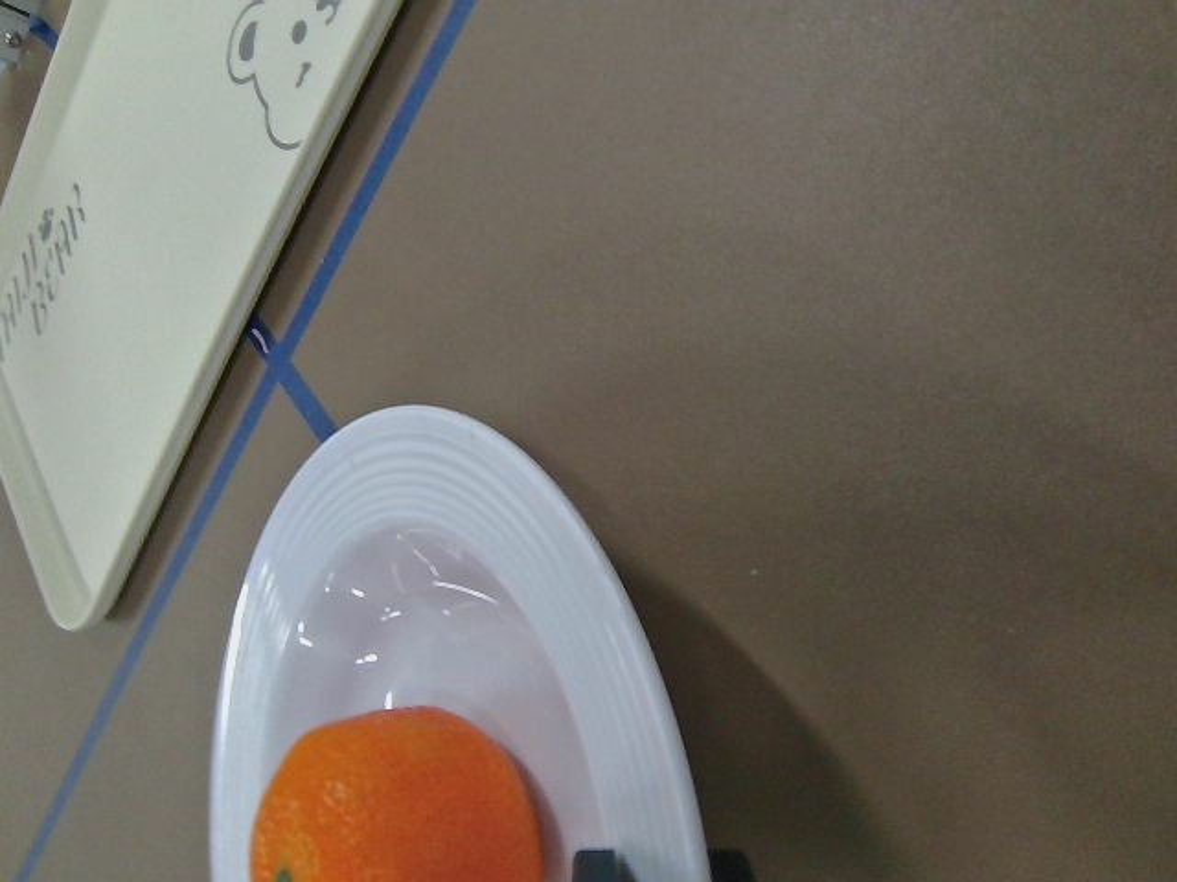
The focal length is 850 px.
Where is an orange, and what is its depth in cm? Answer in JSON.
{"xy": [401, 794], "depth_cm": 18.4}
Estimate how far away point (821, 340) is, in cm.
19.6
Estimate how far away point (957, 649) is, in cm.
17.2
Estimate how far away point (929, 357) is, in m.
0.18
